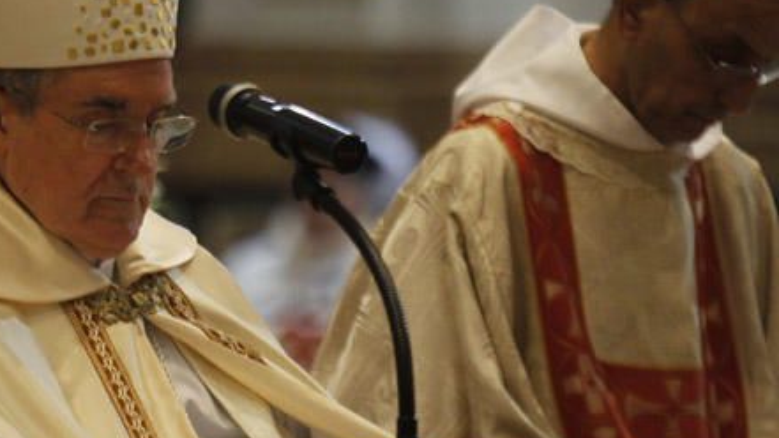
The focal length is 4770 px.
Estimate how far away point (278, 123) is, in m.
6.250
